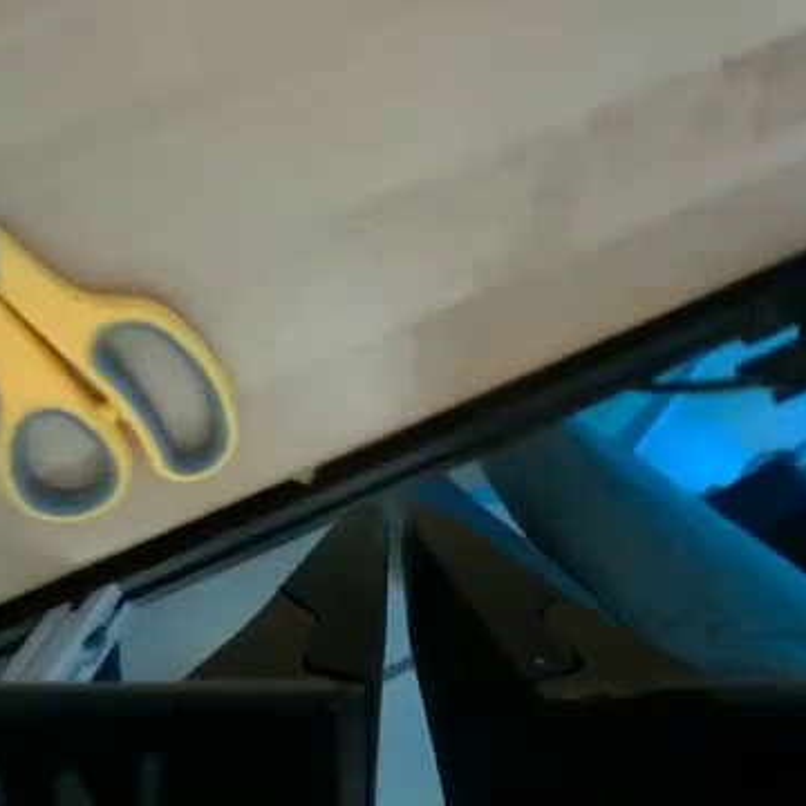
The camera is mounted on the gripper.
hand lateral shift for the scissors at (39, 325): Left by 3.4 inches.
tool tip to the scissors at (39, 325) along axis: 3.7 inches.
